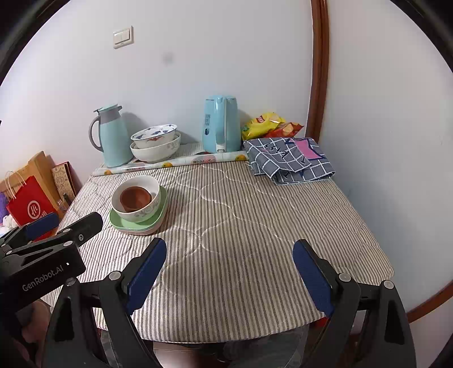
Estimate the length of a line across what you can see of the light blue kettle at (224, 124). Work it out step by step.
True size ≈ 12.5 cm
Opposite edges: (203, 124), (239, 124)
Apparent size = 239 - 203 = 36 px
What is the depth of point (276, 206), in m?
0.421
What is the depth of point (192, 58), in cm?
50.8
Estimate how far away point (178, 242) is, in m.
0.340
